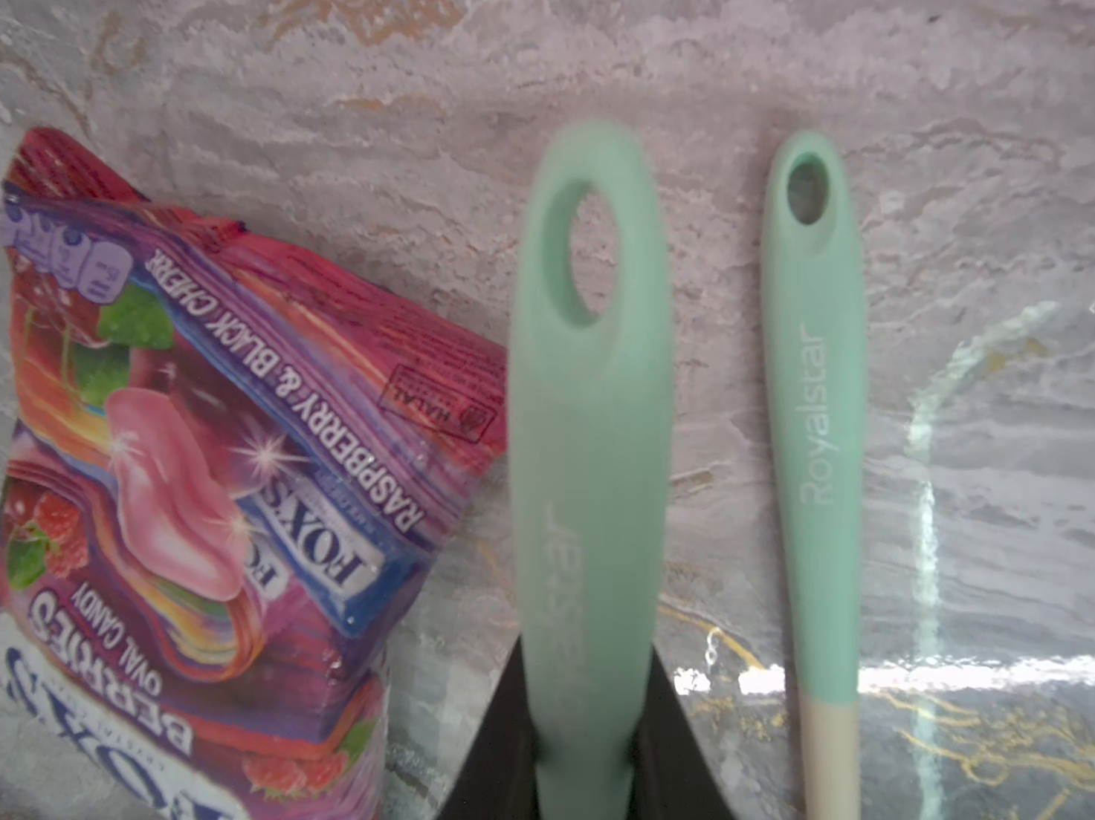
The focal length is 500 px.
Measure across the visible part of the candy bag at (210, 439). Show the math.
Physical span ≈ 12.7 cm
Endpoints: (97, 764), (279, 242)
Span in the image = sqrt((279 - 97)^2 + (764 - 242)^2) = 553 px
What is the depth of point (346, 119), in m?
0.122
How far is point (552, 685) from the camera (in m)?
0.067
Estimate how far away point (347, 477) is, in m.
0.093
